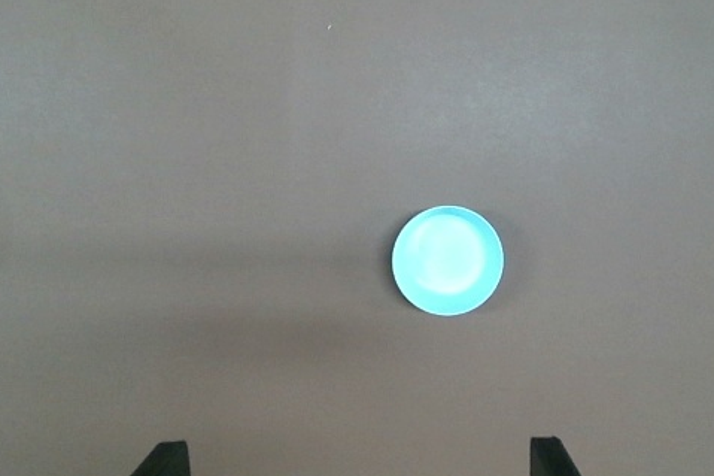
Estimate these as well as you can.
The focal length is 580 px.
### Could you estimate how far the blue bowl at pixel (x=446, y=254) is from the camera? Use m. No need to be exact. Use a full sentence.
Along the camera's viewing axis, the blue bowl at pixel (x=446, y=254) is 0.65 m out.

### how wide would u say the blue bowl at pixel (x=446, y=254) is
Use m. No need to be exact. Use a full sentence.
The blue bowl at pixel (x=446, y=254) measures 0.12 m across.

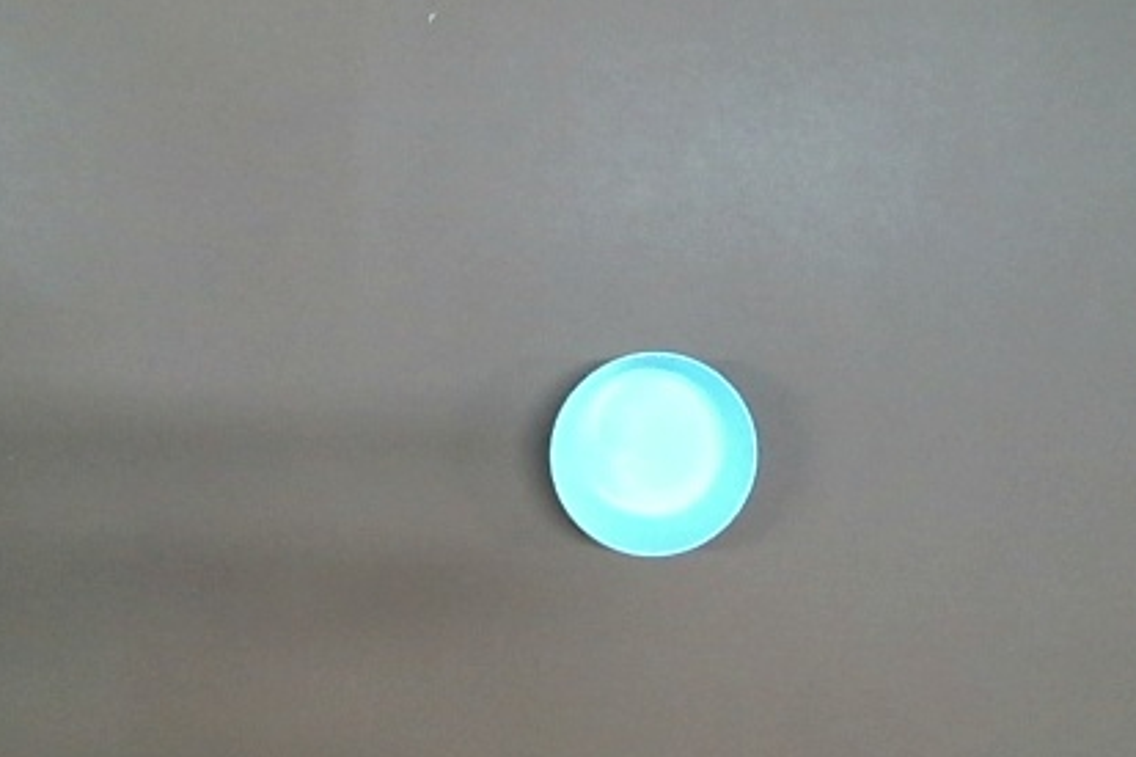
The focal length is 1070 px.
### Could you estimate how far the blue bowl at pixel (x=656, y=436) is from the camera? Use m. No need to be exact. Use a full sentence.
Along the camera's viewing axis, the blue bowl at pixel (x=656, y=436) is 0.64 m out.

